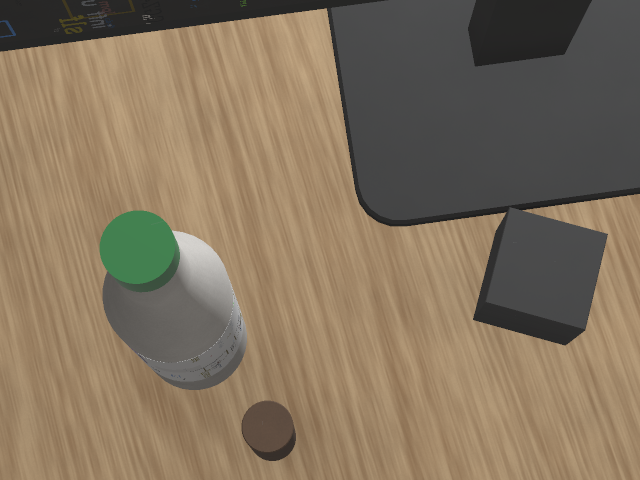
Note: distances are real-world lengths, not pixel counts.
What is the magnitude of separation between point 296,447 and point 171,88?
0.230 metres

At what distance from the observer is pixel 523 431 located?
694 mm

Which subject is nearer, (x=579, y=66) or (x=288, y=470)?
(x=288, y=470)

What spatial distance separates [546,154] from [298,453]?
22.8 cm

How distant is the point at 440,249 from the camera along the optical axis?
2.361 ft

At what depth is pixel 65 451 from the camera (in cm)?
69.2

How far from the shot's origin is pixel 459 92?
0.732 m

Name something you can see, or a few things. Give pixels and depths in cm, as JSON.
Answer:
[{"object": "bottle", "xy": [171, 301], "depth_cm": 52.5}]

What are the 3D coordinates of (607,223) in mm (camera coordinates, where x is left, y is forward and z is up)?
(-171, 723, 10)

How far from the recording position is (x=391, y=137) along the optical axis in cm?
72.5

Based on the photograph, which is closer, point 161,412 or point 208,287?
point 208,287

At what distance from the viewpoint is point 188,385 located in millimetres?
679

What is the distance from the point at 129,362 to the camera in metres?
0.704

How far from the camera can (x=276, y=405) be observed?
62.8 cm

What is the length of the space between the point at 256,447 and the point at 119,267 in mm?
177

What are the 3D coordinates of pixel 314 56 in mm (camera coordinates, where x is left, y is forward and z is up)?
(3, 748, 113)

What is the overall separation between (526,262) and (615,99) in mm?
136
